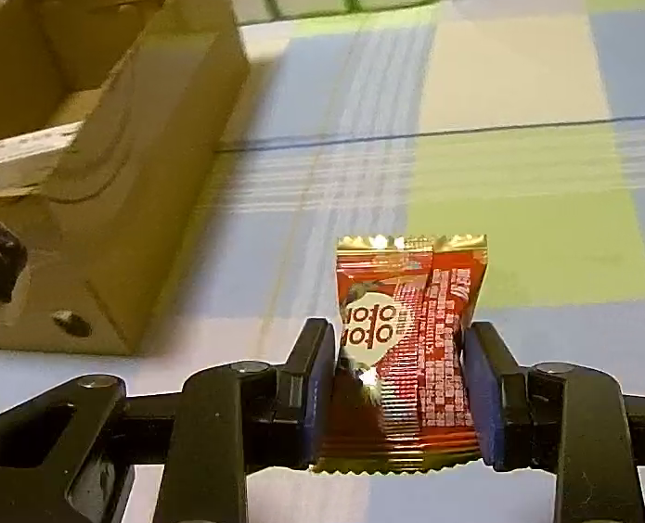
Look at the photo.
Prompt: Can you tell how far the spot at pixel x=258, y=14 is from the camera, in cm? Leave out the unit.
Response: 71.9

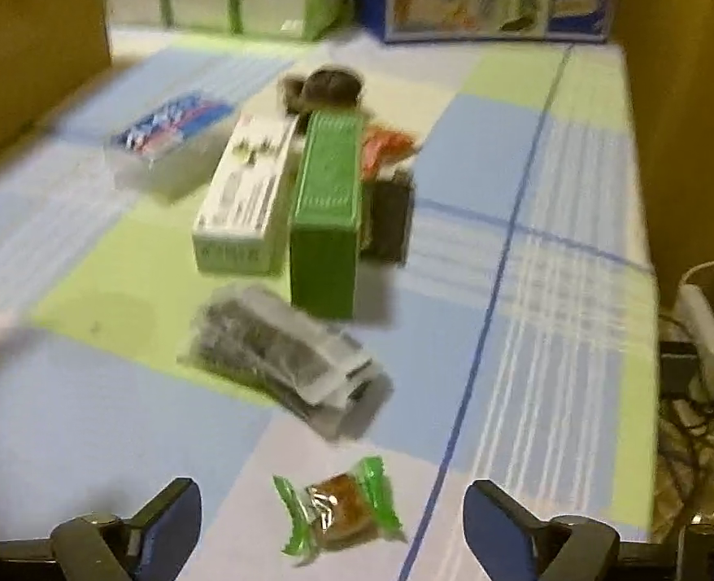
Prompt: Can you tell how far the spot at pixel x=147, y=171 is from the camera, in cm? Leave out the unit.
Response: 36.8

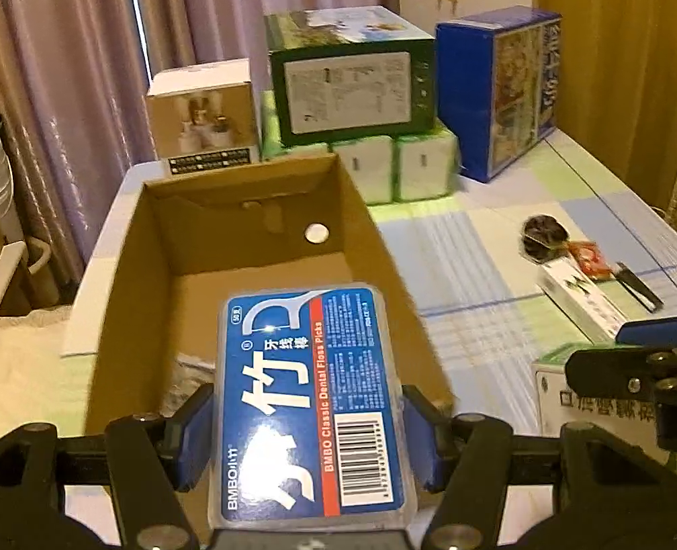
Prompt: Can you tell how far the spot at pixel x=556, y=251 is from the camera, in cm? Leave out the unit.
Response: 56.7

